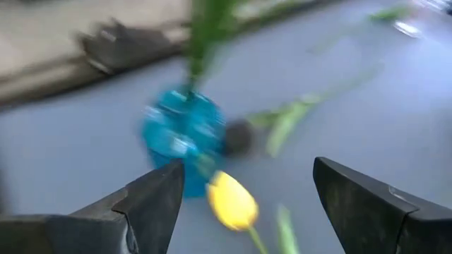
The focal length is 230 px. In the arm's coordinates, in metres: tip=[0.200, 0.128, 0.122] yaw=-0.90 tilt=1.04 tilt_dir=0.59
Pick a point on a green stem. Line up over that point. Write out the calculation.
Green stem: pixel (253, 233)
Spot straight below the gripper: (221, 236)
Gap right in the picture: about 0.029 m
Gap up in the picture: about 0.003 m
Picture right, in the arm's axes = (cos(yaw), sin(yaw)) = (cos(-0.90), sin(-0.90)) = (0.622, -0.783)
Picture up, in the arm's axes = (-sin(yaw), cos(yaw)) = (0.783, 0.622)
Move = gap right * picture right + gap up * picture up = 0.029 * (0.622, -0.783) + 0.003 * (0.783, 0.622) = (0.020, -0.021) m
Target = tip + move = (0.200, 0.128) + (0.020, -0.021) = (0.220, 0.107) m
Length of the move = sqrt(0.020^2 + (-0.021)^2) = 0.029 m
Already lined up (within 0.02 m)? 0.029 >= 0.02, so no
